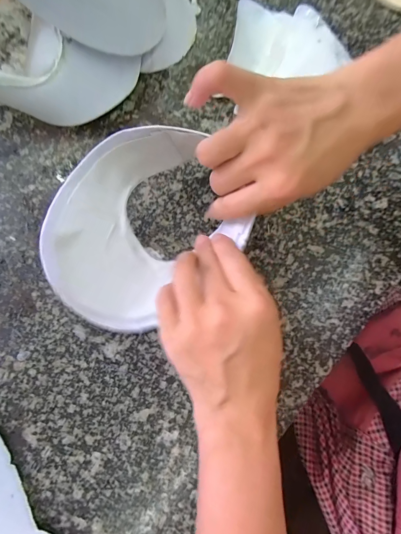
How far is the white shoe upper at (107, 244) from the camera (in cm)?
21.8
